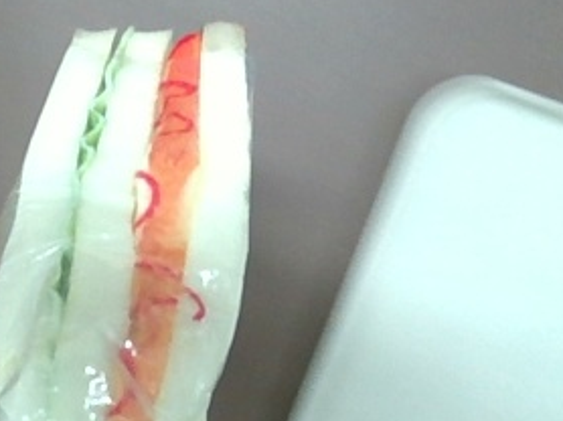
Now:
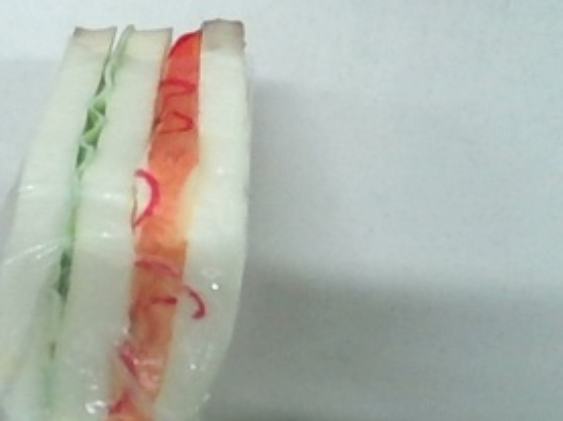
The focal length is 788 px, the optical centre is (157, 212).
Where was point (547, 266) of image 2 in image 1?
out of view
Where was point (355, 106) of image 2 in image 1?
out of view
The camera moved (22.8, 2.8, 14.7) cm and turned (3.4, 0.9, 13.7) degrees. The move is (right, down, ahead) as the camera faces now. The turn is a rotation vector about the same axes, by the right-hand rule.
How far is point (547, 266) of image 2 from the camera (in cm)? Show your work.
In image 1: out of view, so can't triangulate
Estimated depth ≈ 26.2 cm
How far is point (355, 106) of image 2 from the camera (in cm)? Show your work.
In image 1: out of view, so can't triangulate
Estimated depth ≈ 25.9 cm
